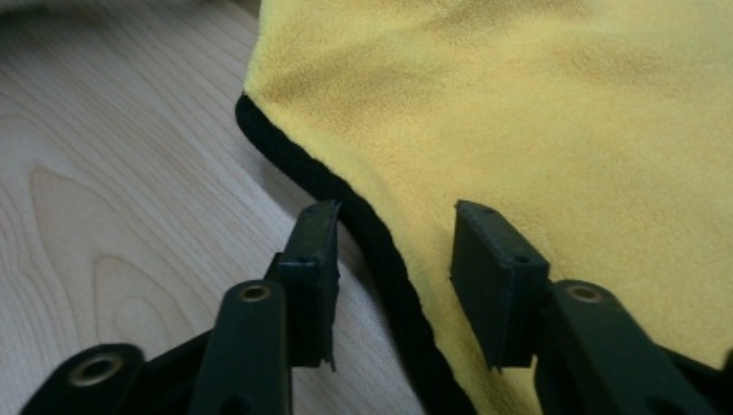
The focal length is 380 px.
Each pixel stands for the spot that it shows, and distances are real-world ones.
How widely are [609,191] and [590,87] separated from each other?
0.051m

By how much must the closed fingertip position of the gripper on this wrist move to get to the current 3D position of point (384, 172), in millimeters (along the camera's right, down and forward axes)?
(-3, -19, 2)

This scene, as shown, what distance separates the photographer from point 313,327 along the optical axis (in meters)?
0.075

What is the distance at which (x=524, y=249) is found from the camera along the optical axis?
0.244 feet

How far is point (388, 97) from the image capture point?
141 millimetres

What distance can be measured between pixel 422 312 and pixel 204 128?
0.373 feet

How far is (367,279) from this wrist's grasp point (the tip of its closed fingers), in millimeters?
15

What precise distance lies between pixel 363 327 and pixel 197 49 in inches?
6.20

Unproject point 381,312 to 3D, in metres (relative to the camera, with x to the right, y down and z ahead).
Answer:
(0.005, 0.029, 0.107)

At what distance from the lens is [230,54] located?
0.177 m

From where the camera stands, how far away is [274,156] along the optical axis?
0.121m

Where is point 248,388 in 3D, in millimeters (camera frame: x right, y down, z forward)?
(-15, 23, 48)

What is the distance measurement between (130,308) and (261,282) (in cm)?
6.8

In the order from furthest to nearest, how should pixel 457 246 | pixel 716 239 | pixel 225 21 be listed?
pixel 225 21 → pixel 716 239 → pixel 457 246

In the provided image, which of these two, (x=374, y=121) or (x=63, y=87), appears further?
(x=63, y=87)

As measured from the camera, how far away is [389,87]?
143 millimetres

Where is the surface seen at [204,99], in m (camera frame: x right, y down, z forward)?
(-0.069, -0.047, 0.162)

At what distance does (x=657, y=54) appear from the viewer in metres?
0.156

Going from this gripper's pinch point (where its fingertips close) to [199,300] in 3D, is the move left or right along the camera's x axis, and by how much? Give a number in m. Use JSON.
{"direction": "left", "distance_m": 0.059}

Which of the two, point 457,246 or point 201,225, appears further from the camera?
point 201,225

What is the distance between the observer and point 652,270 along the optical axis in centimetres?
10.8

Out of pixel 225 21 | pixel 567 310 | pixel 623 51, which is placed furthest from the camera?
pixel 225 21

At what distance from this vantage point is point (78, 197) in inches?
5.39

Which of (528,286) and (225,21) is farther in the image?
(225,21)

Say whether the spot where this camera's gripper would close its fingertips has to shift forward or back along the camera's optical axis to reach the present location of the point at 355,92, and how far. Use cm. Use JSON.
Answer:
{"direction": "forward", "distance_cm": 2.1}

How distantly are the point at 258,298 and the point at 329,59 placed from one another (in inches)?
3.72
